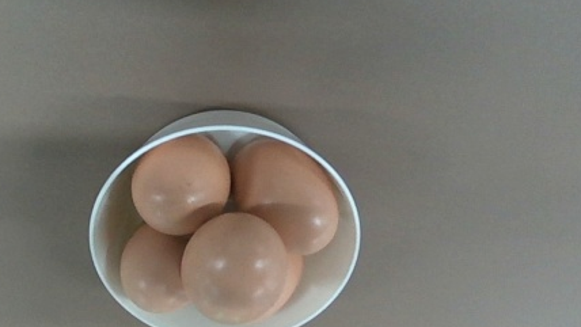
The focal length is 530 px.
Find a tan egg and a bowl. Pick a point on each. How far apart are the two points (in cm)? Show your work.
Tan egg: pixel (181, 183), depth ≈ 21.2 cm
Bowl: pixel (329, 269), depth ≈ 25.1 cm
Offset in the image plane ≈ 7.8 cm
Depth offset = 25.1 - 21.2 = 3.9 cm
Distance = sqrt(offset in the image plane^2 + depth offset^2) = sqrt(7.8^2 + 3.9^2) = 8.7 cm
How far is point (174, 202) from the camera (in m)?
0.213
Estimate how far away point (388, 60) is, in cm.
23.5
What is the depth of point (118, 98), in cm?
24.4
